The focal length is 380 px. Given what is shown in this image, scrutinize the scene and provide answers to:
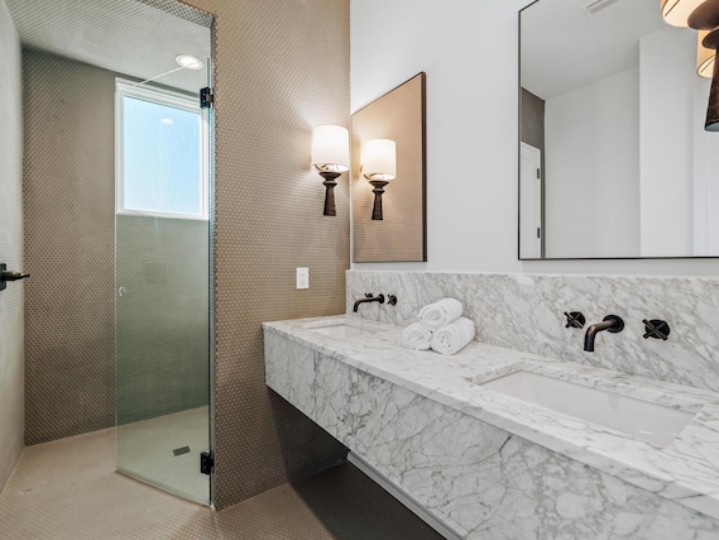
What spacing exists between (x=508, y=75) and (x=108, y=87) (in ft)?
8.36

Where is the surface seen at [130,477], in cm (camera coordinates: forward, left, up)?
(208, 122, -111)

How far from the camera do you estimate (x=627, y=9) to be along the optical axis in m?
1.12

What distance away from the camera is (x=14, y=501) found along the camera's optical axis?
6.06 ft

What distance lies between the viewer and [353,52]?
223 cm

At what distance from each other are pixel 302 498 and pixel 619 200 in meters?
1.86

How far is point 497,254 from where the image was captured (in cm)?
149

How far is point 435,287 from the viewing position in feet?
5.55

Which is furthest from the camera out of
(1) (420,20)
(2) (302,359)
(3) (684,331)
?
(1) (420,20)

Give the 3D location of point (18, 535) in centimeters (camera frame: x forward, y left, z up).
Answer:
(163, 142, -111)

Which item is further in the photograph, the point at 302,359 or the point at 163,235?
the point at 163,235

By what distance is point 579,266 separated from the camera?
1.24m

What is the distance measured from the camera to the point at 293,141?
6.67 feet

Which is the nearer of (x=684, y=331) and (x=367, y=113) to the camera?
(x=684, y=331)

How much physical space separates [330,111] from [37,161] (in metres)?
1.83

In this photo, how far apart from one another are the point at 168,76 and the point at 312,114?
0.78 metres

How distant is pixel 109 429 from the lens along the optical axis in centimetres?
264

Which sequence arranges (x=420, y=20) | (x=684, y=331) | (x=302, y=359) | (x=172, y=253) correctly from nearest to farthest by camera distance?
(x=684, y=331) → (x=302, y=359) → (x=420, y=20) → (x=172, y=253)

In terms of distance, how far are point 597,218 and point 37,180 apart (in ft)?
9.80

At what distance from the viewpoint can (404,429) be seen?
3.31 feet

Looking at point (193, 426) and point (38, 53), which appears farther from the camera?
point (38, 53)

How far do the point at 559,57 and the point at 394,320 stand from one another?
1258 mm

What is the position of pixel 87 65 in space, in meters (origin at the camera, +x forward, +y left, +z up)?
(2.52, 1.76, 1.33)
